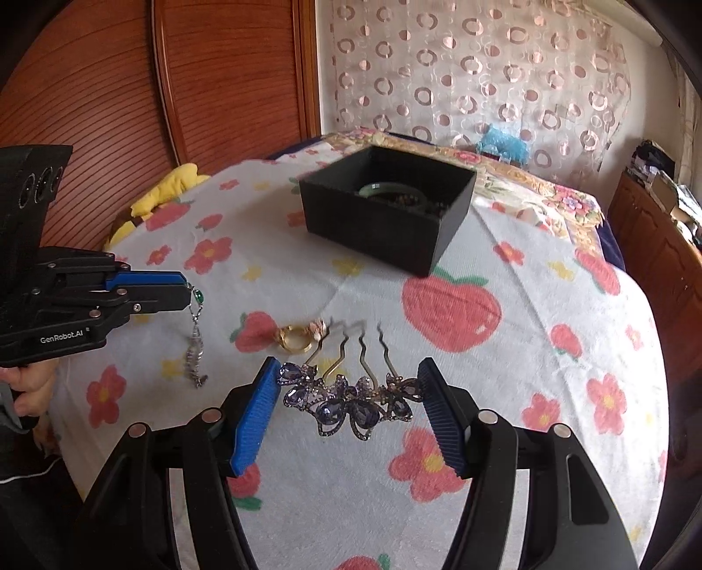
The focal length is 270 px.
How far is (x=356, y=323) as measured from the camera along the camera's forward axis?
0.605 feet

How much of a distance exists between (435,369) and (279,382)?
65mm

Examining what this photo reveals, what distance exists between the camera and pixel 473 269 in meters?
0.22

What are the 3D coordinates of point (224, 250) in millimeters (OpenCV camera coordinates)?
(-124, -45, 245)

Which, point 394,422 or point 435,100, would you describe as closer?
point 394,422

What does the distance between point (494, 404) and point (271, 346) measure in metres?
0.15

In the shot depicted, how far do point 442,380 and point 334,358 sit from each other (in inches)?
3.38

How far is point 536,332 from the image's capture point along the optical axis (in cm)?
17.1

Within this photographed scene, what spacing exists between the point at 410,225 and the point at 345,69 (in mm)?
2226

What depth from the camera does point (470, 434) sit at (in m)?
0.07

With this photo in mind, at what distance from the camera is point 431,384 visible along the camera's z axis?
9.7cm

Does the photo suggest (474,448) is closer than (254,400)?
Yes

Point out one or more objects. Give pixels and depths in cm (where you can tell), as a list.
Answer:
- yellow plush (176, 184): 50.1 cm
- gold ring (295, 340)
- purple jewelled hair comb (347, 404): 10.0 cm
- wooden panel (176, 88)
- black box (373, 228): 20.5 cm
- green bangle (386, 189)

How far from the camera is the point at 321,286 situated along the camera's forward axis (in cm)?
20.7

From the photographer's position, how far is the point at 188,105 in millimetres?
605

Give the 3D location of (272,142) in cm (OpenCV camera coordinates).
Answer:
(-34.7, -69.0, 104.2)

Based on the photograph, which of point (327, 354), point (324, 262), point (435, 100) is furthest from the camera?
point (435, 100)

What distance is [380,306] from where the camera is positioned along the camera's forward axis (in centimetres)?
19.3
